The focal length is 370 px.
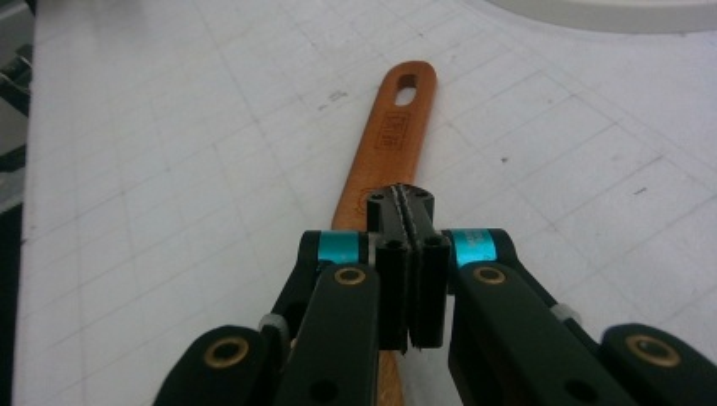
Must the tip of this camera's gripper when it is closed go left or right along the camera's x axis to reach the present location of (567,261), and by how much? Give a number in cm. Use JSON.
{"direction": "right", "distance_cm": 5.6}

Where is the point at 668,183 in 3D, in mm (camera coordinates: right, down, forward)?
(103, -6, 120)

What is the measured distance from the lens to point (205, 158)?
0.571 feet

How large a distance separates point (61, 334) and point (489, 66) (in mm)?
208

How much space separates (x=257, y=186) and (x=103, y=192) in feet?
0.271

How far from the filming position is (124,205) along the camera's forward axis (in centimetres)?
16.9

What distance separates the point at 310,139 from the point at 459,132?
0.065 meters

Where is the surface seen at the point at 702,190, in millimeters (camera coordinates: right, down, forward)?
(110, -4, 117)

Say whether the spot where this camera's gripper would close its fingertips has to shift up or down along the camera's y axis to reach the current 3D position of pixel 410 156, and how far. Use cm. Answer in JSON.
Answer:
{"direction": "up", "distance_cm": 2.4}

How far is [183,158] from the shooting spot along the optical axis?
17.7cm

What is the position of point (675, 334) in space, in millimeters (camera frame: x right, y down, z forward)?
(85, 35, 98)

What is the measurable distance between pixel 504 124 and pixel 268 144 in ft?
0.338

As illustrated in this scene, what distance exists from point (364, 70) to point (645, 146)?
0.398ft

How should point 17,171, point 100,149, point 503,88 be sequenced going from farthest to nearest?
1. point 17,171
2. point 100,149
3. point 503,88

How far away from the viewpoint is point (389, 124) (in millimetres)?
151

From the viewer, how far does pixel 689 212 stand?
11.4 centimetres

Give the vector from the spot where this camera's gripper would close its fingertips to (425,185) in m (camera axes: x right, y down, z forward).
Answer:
(0.016, -0.013, 0.026)

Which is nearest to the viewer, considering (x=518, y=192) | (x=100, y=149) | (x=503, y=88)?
(x=518, y=192)

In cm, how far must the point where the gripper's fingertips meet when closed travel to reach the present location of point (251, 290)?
5.7

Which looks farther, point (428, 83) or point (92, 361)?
point (428, 83)

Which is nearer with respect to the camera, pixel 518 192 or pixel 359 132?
pixel 518 192

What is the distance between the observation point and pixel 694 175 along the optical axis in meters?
0.120

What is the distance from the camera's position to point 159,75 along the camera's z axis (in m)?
0.221

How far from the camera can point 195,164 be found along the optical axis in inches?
6.81

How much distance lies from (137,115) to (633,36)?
247mm

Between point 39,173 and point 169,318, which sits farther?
point 39,173

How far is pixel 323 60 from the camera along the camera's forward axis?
0.637 ft
